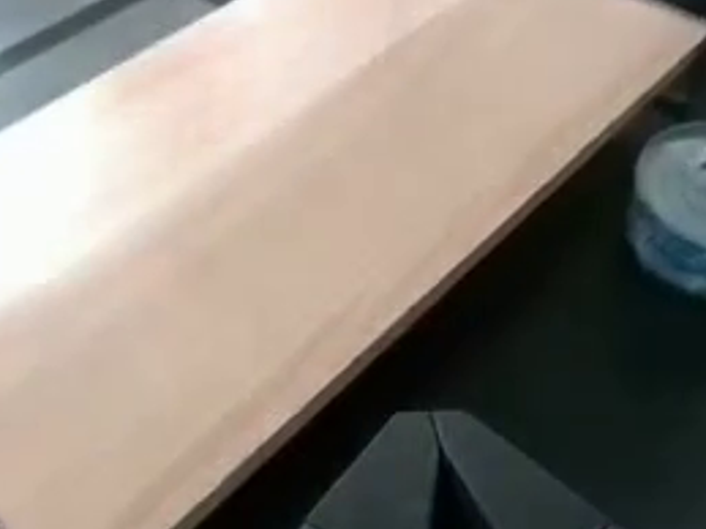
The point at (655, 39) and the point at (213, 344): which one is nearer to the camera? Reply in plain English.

Should be the point at (213, 344).

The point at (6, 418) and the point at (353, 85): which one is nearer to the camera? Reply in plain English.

Should be the point at (6, 418).

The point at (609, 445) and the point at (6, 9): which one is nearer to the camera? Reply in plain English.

Should be the point at (609, 445).

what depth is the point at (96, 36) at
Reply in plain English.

2074 millimetres, roughly.

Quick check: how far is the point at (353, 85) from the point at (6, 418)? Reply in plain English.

approx 215 millimetres

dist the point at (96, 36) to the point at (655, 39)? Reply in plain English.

Straight line: 1841 millimetres.

